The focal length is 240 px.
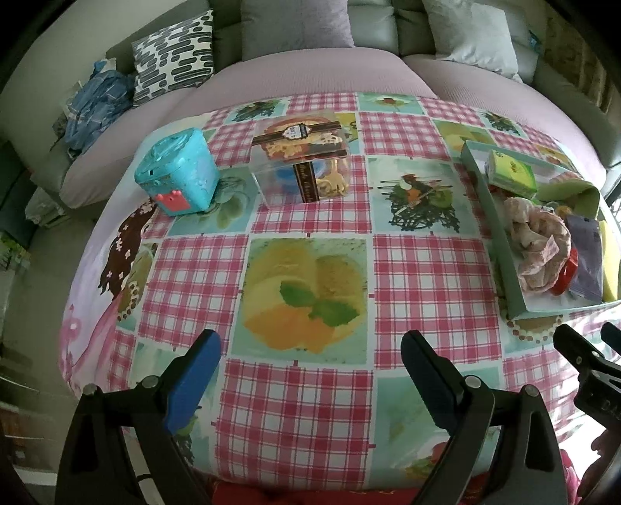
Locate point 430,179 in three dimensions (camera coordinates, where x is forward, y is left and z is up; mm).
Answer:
(246, -145, 105)

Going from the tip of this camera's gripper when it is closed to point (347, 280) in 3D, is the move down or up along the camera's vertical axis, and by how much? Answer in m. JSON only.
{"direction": "up", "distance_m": 0.023}

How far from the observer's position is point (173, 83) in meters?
0.622

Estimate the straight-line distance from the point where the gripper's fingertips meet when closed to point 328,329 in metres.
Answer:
0.062

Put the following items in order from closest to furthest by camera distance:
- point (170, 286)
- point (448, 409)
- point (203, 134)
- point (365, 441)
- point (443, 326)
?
point (448, 409)
point (365, 441)
point (443, 326)
point (170, 286)
point (203, 134)

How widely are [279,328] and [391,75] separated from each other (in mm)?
622

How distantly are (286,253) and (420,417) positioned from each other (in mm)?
187

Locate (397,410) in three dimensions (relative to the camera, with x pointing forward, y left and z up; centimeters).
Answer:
(14.8, -6.7, -10.9)

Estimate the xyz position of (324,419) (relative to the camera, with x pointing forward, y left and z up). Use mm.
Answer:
(153, -12, -115)

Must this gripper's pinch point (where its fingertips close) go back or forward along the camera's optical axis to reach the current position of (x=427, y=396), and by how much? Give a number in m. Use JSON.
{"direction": "back", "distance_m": 0.053}

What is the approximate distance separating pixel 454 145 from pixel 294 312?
0.322m

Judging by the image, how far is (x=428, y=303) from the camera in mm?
185

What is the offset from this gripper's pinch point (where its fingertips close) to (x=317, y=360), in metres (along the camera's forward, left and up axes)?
(0.047, -0.007, -0.039)

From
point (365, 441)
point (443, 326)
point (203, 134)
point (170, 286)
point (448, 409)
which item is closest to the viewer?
point (448, 409)

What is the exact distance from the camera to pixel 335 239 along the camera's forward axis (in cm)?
22.5

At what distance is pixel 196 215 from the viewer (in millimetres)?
271

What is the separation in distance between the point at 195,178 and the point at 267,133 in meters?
0.093

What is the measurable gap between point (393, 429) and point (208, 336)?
0.148m

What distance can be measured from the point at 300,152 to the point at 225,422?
24.9cm

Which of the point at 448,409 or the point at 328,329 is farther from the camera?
the point at 328,329

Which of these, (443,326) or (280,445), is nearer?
(280,445)

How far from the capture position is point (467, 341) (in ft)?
0.537

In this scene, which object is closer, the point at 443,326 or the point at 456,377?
the point at 456,377

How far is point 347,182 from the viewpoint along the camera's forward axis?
238 mm

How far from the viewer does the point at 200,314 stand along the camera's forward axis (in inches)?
8.26

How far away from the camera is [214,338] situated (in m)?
0.102

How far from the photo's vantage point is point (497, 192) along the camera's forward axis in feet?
0.703
